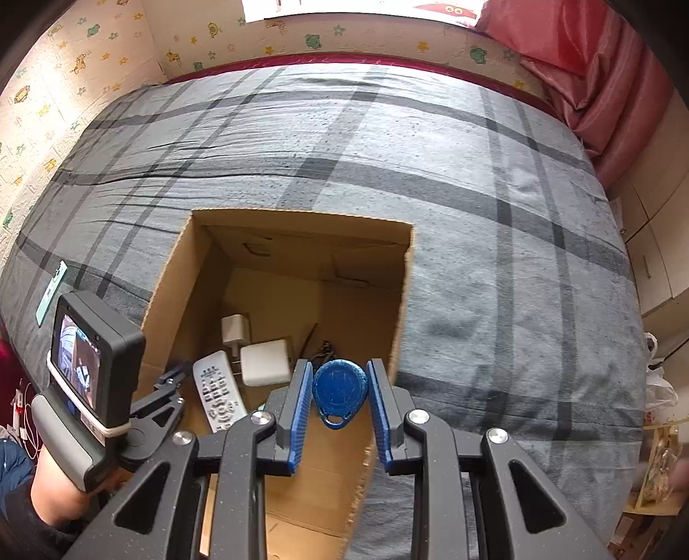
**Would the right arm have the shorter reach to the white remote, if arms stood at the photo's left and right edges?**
No

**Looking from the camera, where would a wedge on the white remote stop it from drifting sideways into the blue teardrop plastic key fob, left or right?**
Right

